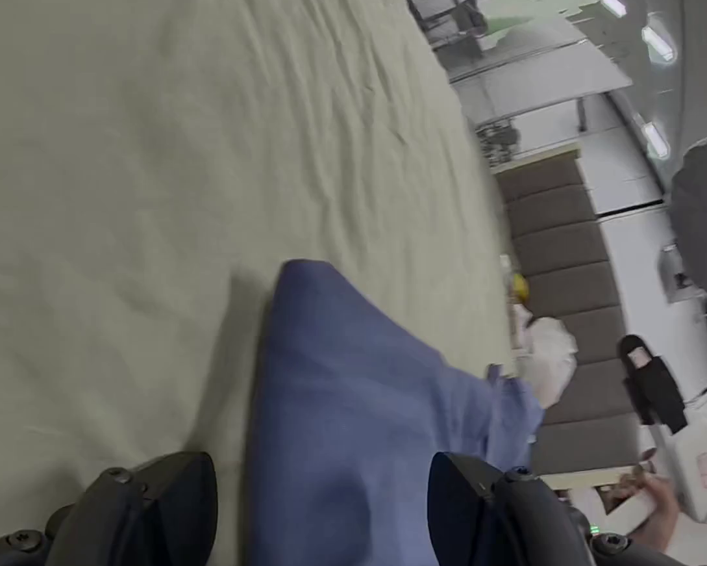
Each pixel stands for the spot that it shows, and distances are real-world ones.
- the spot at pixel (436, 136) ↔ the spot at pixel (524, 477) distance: 51.7 centimetres
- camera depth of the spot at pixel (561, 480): 84.4 centimetres
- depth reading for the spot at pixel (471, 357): 41.4 centimetres
